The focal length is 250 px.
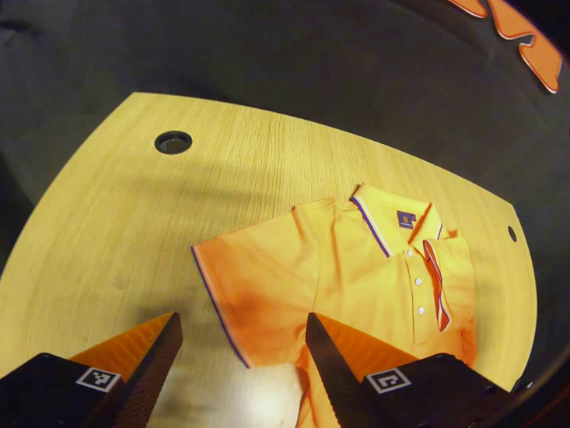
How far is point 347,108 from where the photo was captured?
0.40 m

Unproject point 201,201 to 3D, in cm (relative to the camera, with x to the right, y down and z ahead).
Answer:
(-9.3, -1.6, 26.4)

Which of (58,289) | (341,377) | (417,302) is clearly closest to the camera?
(341,377)

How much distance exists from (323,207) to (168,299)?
0.21 metres

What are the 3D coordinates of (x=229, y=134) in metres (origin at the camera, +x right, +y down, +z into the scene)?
(-0.078, -0.134, 0.343)

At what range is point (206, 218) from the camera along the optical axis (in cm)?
25.4

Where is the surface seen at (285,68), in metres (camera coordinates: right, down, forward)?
(0.012, -0.260, 0.334)

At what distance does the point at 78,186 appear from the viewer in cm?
22.2

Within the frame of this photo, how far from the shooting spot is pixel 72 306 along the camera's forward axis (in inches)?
5.97

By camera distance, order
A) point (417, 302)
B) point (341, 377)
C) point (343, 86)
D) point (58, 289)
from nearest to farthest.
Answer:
1. point (341, 377)
2. point (58, 289)
3. point (417, 302)
4. point (343, 86)

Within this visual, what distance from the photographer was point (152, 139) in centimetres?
29.8

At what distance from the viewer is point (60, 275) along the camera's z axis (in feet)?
0.53

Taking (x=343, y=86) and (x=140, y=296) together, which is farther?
(x=343, y=86)

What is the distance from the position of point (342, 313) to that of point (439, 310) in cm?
16.1

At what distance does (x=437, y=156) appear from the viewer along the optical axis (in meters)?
0.47

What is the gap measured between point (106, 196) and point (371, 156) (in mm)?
409

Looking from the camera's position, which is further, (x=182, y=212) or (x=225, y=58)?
(x=225, y=58)

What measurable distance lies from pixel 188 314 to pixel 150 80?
17.03 inches

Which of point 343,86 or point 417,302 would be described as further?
point 343,86

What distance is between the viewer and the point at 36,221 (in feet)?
0.58

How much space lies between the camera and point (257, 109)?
0.40m

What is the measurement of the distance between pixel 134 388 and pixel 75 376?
0.080ft

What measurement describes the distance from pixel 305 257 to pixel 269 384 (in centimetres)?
15.2
